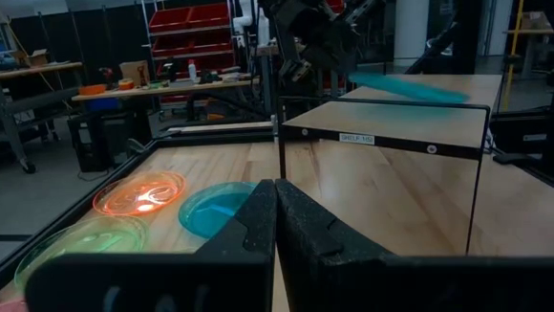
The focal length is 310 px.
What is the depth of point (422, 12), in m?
3.747
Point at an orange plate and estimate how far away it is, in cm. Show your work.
Pixel: (143, 192)
Edges: (94, 206), (185, 183)
Size in the image = sqrt((185 - 94)**2 + (206 - 183)**2) = 94 px
Real size ~ 15.8 cm
Depth = focal length * real size / size in the image = 310 * 15.8 / 94 = 52.1 cm
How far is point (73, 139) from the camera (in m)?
3.032
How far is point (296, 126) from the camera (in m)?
0.357
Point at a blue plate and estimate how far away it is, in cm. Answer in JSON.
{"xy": [208, 208], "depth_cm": 48.5}
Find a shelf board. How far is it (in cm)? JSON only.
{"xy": [225, 52], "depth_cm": 338.7}
